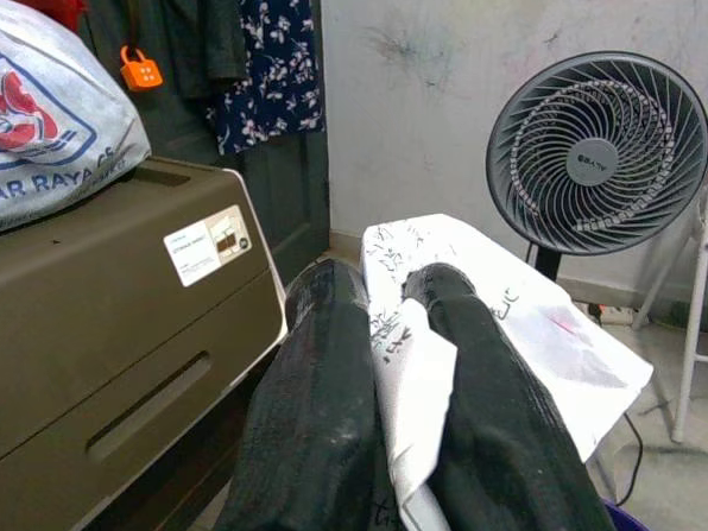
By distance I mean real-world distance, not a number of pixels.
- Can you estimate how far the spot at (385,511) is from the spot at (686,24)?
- Estimated: 149.2 cm.
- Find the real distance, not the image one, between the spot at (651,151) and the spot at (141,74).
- ~86.6 cm
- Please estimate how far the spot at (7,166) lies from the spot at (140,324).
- Best guess: 18.7 cm.
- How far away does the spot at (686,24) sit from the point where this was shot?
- Approximately 116.7 cm.
